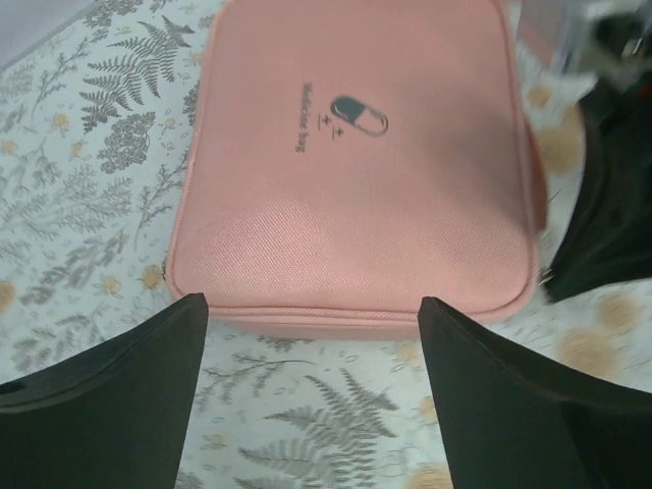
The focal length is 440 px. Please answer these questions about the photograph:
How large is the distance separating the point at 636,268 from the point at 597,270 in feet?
0.06

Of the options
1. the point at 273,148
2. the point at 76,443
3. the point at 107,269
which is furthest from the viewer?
the point at 107,269

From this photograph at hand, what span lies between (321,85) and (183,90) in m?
0.21

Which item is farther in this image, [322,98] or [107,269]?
[107,269]

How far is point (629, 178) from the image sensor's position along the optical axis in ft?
0.59

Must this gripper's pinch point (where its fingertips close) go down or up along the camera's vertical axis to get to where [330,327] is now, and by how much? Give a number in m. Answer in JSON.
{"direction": "down", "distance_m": 0.027}

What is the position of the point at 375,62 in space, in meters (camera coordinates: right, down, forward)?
(0.033, -0.123, 0.296)

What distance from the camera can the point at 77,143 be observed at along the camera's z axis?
43.0 centimetres

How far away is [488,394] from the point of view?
0.294 feet

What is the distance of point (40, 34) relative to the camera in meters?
0.49

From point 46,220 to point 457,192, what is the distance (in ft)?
1.21

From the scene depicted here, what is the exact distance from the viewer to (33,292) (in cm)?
38.0

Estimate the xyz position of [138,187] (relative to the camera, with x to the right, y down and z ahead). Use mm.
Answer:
(-175, -53, 405)

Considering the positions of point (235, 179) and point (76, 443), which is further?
point (235, 179)

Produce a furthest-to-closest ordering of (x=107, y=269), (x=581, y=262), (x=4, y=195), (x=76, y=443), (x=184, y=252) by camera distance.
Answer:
1. (x=4, y=195)
2. (x=107, y=269)
3. (x=184, y=252)
4. (x=581, y=262)
5. (x=76, y=443)

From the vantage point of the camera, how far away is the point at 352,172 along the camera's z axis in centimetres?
26.7

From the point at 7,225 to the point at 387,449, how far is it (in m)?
0.39

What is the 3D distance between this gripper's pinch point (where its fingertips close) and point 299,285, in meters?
0.10

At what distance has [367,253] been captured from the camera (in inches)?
9.79

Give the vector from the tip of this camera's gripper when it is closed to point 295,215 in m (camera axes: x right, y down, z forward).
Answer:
(-0.014, -0.038, 0.111)

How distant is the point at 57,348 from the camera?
0.36m

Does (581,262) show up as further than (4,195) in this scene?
No

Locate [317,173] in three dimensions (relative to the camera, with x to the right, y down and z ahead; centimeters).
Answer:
(-0.5, -4.3, 26.9)

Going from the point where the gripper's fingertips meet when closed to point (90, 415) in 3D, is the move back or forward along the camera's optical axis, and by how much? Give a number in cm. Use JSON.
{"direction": "back", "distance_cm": 7.6}

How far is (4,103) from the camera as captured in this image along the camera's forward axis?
460 millimetres

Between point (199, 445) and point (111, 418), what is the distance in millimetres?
275

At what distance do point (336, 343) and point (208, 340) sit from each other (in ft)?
0.34
